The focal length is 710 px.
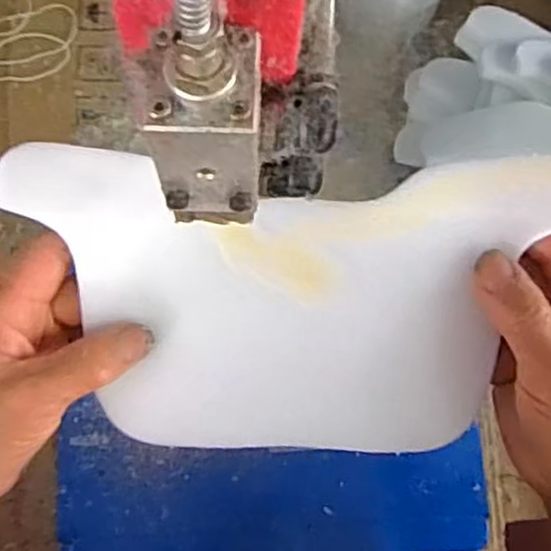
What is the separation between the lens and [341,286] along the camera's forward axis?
0.329 m

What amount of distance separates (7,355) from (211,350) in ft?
0.301

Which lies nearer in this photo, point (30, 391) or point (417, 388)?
point (30, 391)

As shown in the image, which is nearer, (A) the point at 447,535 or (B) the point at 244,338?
(B) the point at 244,338

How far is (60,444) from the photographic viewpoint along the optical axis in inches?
18.96

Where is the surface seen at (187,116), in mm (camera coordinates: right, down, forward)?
(-27, -47, 219)

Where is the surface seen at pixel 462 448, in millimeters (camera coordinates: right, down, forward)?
(131, 122, 491)

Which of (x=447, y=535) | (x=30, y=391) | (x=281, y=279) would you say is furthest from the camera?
(x=447, y=535)

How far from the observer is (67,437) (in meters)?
0.485

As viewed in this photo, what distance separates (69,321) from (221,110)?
0.530 ft

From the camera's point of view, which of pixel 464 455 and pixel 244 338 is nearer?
pixel 244 338

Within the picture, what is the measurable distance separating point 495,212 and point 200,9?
0.610ft

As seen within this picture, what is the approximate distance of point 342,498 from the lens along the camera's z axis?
48.6cm

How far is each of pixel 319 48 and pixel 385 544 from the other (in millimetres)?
354

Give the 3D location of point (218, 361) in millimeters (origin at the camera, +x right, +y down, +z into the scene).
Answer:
(-27, 42, 335)

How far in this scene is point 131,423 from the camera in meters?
0.333

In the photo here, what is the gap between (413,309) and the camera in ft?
1.087

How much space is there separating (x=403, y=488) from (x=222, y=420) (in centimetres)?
20.5

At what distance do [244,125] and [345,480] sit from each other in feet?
1.104

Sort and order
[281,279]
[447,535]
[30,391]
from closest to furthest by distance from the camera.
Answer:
[30,391] < [281,279] < [447,535]

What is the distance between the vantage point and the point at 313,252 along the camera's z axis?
32.8 cm

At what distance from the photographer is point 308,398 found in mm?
339

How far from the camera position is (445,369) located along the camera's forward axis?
33.5 centimetres
